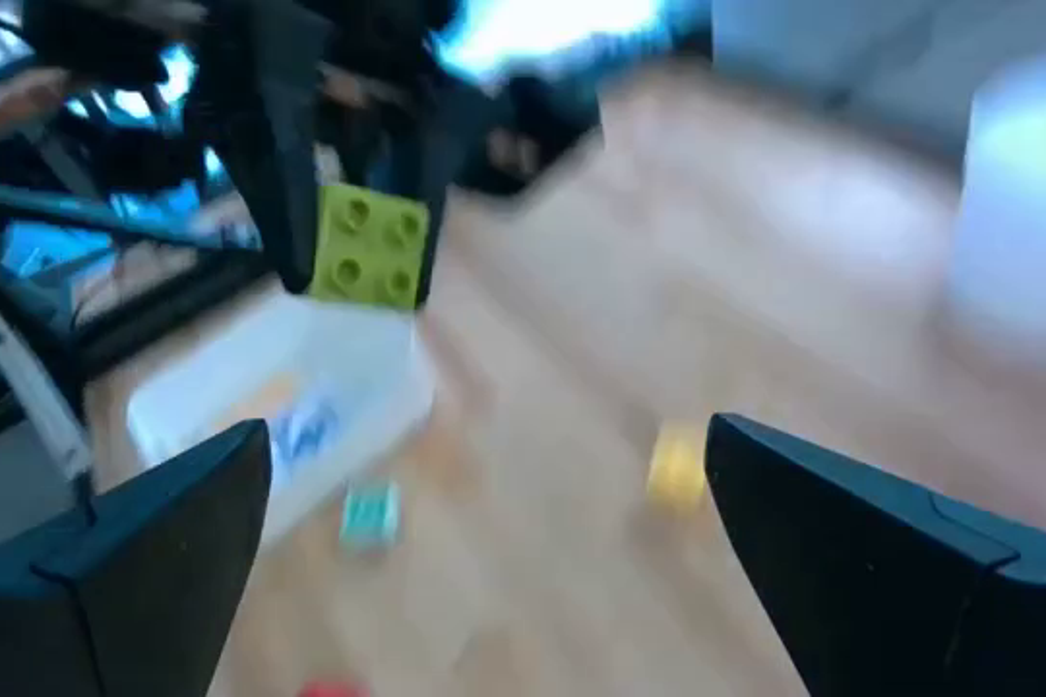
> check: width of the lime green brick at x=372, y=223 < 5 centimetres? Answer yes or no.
yes
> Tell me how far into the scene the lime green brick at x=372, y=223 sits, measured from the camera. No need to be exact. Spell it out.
seventeen centimetres
